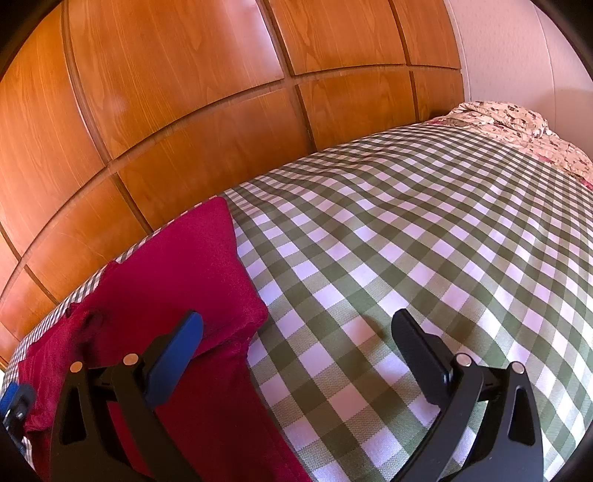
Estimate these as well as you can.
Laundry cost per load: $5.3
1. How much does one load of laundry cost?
$5.3 per load
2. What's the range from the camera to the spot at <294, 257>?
From where the picture was taken, the spot at <294, 257> is about 20.1 centimeters away.
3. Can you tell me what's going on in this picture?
Black gripper fingers are held over a green and white checked cover with a dark red cloth lying on it, beside a wood-panelled surface.
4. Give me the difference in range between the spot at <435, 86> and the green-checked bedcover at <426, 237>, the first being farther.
Depth-wise, the spot at <435, 86> exceeds the green-checked bedcover at <426, 237> by 35.6 centimeters.
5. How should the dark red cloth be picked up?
Pinch a raised fold and lift gently.
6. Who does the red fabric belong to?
I can't tell who owns it from a photo.
